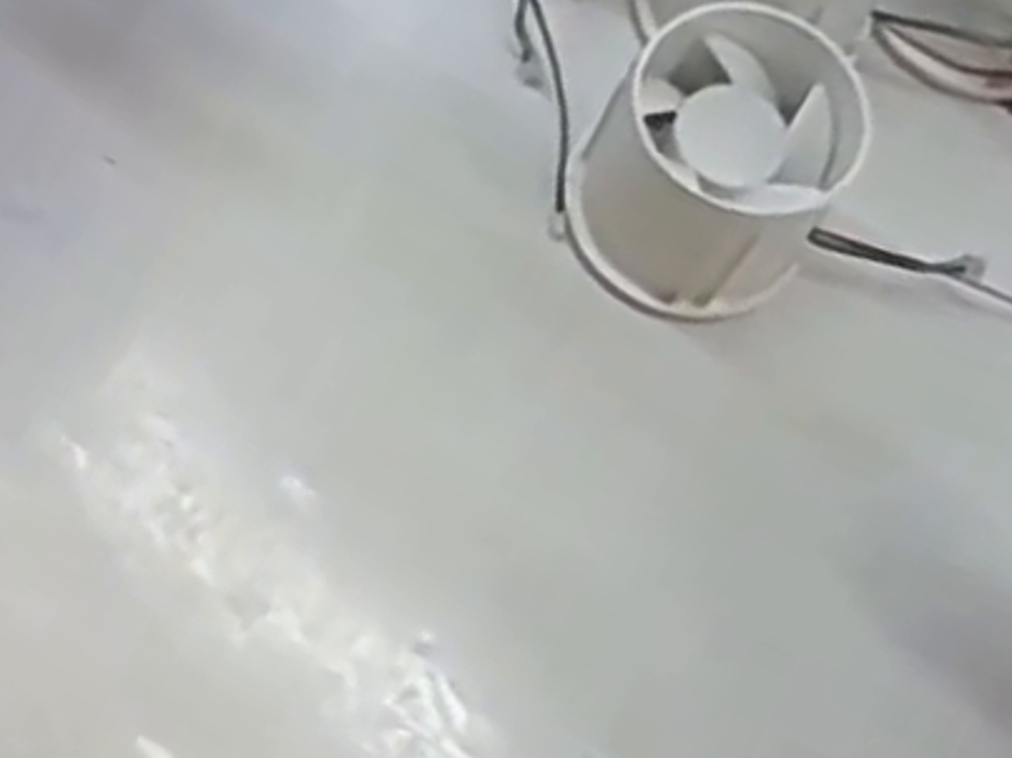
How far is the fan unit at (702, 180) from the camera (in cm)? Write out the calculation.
Edge pixels: (802, 20), (621, 297)
Real size ~ 7.4 cm
Size in pixels = sqrt((802 - 621)**2 + (297 - 20)**2) = 331 px
Focal length ~ 1550 px
Depth = focal length * real size / size in pixels = 1550 * 7.4 / 331 = 34.7 cm
